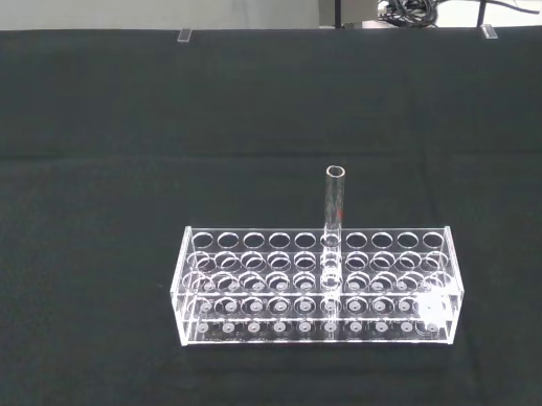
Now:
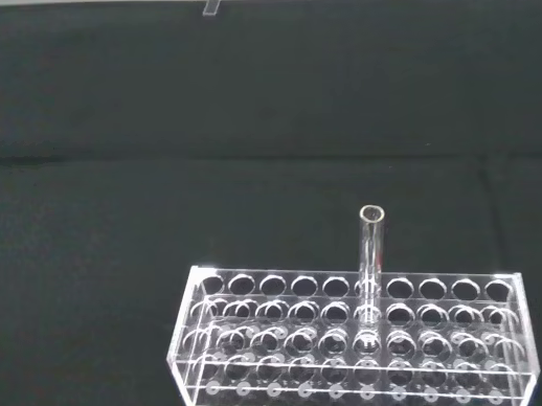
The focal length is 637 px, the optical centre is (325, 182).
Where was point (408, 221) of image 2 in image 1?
[361, 202]
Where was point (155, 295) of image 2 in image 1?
[148, 261]
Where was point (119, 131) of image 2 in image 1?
[108, 134]
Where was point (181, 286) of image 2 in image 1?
[171, 253]
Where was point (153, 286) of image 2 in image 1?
[146, 254]
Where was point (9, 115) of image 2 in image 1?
[6, 122]
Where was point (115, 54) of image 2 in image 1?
[100, 73]
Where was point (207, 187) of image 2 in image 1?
[189, 178]
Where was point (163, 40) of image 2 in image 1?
[143, 61]
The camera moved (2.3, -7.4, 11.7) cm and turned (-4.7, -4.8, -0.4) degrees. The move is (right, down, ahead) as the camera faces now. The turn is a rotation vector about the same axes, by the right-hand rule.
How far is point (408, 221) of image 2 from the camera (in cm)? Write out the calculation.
In image 1: (361, 202)
Lens distortion: small
Corrected for the turn = (361, 202) rotated by (4.7, 4.8, 0.4) degrees = (415, 150)
Shift in y = 150 - 221 = -71 px
Pixels from centre = 150 - 182 = -32 px
Depth = (focal length · move down - pixels from centre · move ahead) / shift = (637 · (-7.4) - (-32) · 11.7) / (-71) = (-4713.8 - (-374.4)) / (-71) = -4339.4 / (-71) = 61.1 cm
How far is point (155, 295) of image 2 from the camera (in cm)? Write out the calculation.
In image 1: (148, 261)
Lens distortion: small
Corrected for the turn = (148, 261) rotated by (4.7, 4.8, 0.4) degrees = (205, 206)
Shift in y = 206 - 295 = -89 px
Pixels from centre = 206 - 182 = 24 px
Depth = (focal length · move down - pixels from centre · move ahead) / shift = (637 · (-7.4) - 24 · 11.7) / (-89) = (-4713.8 - 280.8) / (-89) = -4994.6 / (-89) = 56.1 cm
